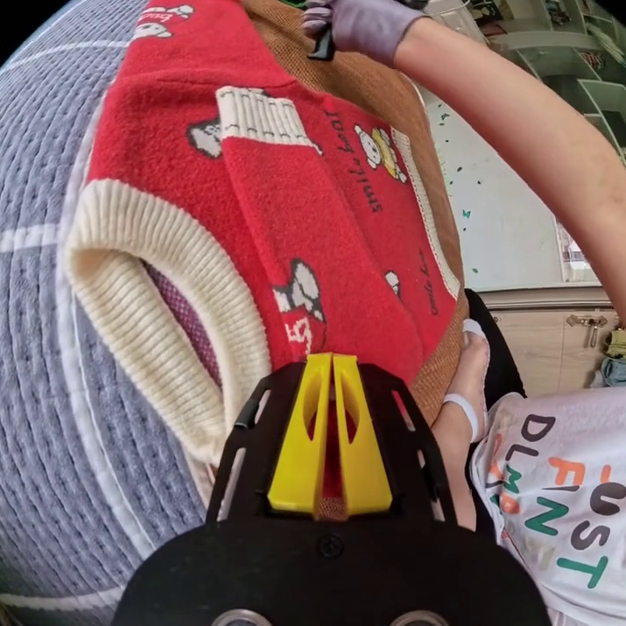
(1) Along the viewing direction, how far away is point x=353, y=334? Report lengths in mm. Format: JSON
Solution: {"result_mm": 326}
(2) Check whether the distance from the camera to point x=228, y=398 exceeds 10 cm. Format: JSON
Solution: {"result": true}
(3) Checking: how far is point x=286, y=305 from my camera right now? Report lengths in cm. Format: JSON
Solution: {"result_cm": 25.4}
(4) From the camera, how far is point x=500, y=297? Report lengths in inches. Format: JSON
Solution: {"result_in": 82.8}
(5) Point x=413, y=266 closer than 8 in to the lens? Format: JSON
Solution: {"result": false}
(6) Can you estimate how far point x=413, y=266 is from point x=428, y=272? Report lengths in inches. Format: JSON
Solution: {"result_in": 3.2}
